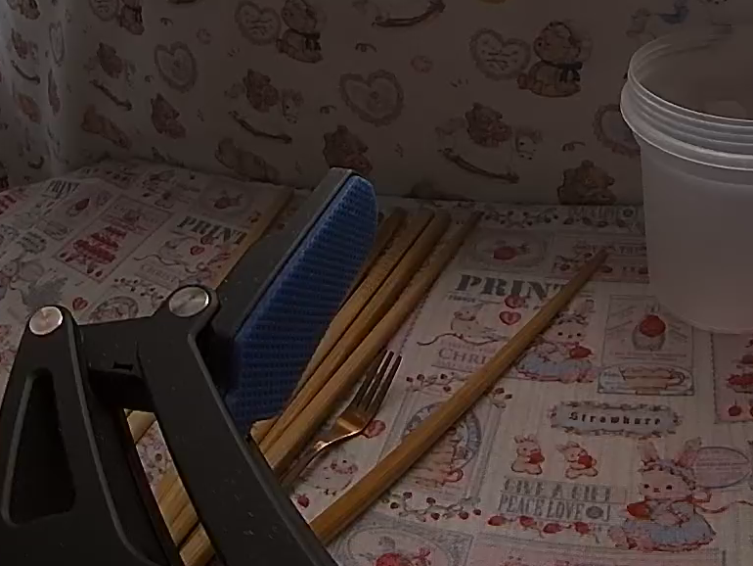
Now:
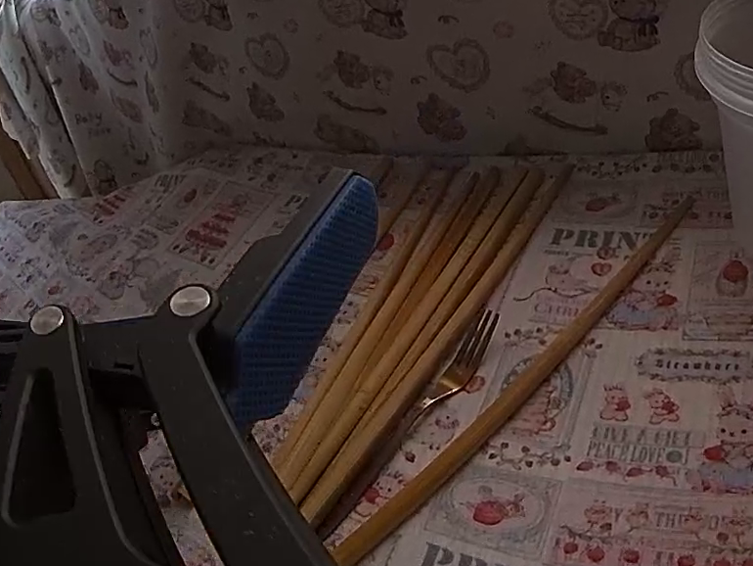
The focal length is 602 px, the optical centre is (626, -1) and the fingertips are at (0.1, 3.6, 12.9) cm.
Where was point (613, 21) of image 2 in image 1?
[535, 63]
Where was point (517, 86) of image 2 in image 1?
[429, 125]
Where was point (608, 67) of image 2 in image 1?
[525, 111]
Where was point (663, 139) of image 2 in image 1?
[576, 192]
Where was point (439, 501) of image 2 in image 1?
[337, 551]
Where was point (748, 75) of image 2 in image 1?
[679, 115]
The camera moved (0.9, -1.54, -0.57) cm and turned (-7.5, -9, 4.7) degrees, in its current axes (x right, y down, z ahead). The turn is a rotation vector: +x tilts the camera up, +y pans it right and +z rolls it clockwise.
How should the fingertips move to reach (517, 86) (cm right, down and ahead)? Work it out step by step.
Same point in image 1: (429, 125)
Lens distortion: too large to triangulate
Estimated depth ≈ 31.3 cm
Right of the camera ≈ -5.8 cm
Down from the camera ≈ 4.6 cm
Offset = (right, down, depth) - fingertips = (-5.8, 4.6, 31.3) - (0.1, 3.6, 12.9) = (-5.9, 1.0, 18.4) cm
Between the fingers? no
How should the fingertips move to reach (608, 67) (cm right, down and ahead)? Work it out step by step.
Same point in image 1: (525, 111)
Lens distortion: too large to triangulate
Estimated depth ≈ 30.0 cm
Right of the camera = (x - centre x) * depth / focal length = (608 - 626) * 30.0 / 602 = -0.9 cm
Down from the camera = (y - centre y) * depth / focal length = (67 - (-1)) * 30.0 / 602 = 3.4 cm
Offset = (right, down, depth) - fingertips = (-0.9, 3.4, 30.0) - (0.1, 3.6, 12.9) = (-1.0, -0.2, 17.1) cm
Between the fingers? no
